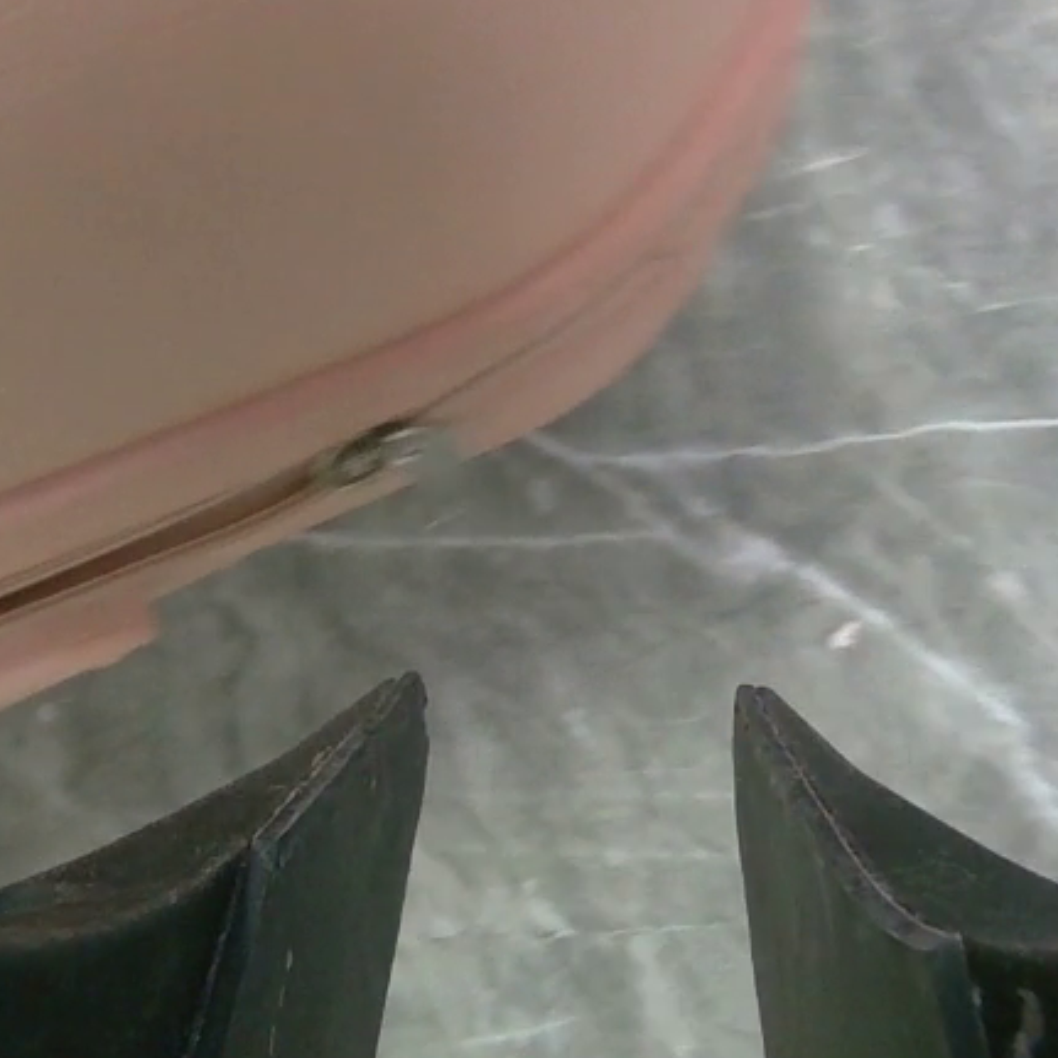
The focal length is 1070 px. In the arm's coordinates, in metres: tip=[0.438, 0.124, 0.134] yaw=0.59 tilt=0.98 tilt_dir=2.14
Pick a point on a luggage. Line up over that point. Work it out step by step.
Luggage: pixel (55, 283)
Going straight down, the gripper lands at: (578, 704)
Error right in the image ~ -0.059 m
Error up in the image ~ 0.048 m
Image right, in the arm's axes = (cos(yaw), sin(yaw)) = (cos(0.59), sin(0.59)) = (0.831, 0.556)
Image up, in the arm's axes = (-sin(yaw), cos(yaw)) = (-0.556, 0.831)
Move = error right * image right + error up * image up = -0.059 * (0.831, 0.556) + 0.048 * (-0.556, 0.831) = (-0.076, 0.007) m
Target = tip + move = (0.438, 0.124) + (-0.076, 0.007) = (0.362, 0.131) m
Distance to move = sqrt((-0.076)**2 + 0.007**2) = 0.076 m
Lined up already (within 0.02 m)? 0.076 >= 0.02, so no
